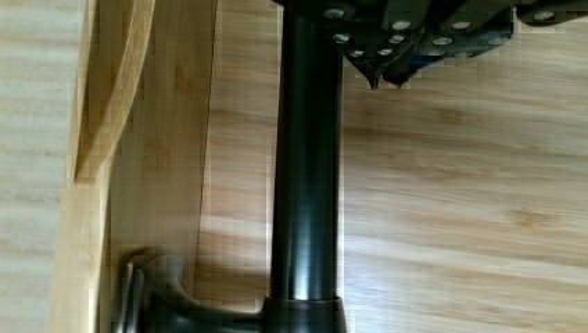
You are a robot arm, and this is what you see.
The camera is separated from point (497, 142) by 20 cm.
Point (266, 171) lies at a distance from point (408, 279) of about 8 cm.
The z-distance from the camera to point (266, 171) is 20 cm.
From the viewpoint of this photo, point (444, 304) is 19 cm away.
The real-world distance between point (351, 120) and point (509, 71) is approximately 8 cm.
